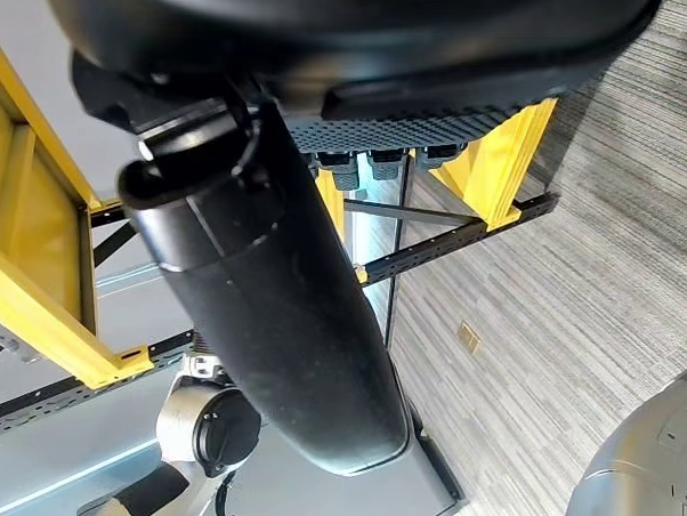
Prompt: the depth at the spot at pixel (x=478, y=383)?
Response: 1304 millimetres

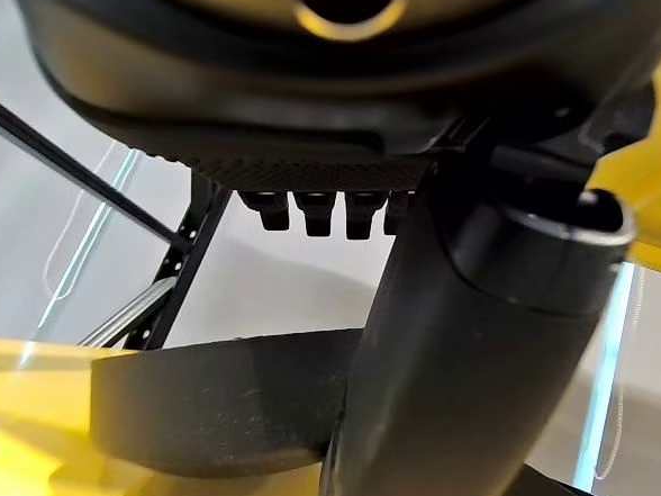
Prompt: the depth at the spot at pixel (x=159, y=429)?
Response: 101 millimetres

